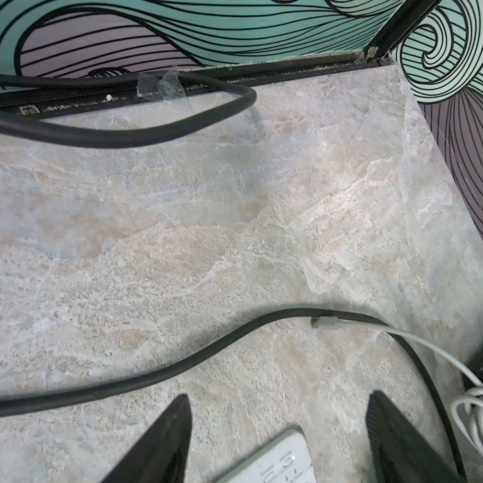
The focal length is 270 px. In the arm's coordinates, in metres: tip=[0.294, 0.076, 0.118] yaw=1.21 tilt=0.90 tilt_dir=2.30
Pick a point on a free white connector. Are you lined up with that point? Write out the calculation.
Free white connector: at (326, 323)
Where the gripper would land if lowered straight down: (198, 368)
Gap right in the picture ≈ 0.113 m
Gap up in the picture ≈ 0.031 m
Picture right, in the arm's axes = (cos(yaw), sin(yaw)) = (cos(1.21), sin(1.21)) = (0.353, 0.936)
Picture up, in the arm's axes = (-sin(yaw), cos(yaw)) = (-0.936, 0.353)
Move = gap right × picture right + gap up × picture up = 0.113 × (0.353, 0.936) + 0.031 × (-0.936, 0.353) = (0.011, 0.117) m
New position = tip + move = (0.294, 0.076) + (0.011, 0.117) = (0.305, 0.193) m
Length of the move = √(0.011² + 0.117²) = 0.118 m
Lined up (within 0.02 m)? 0.118 ≥ 0.02, so no
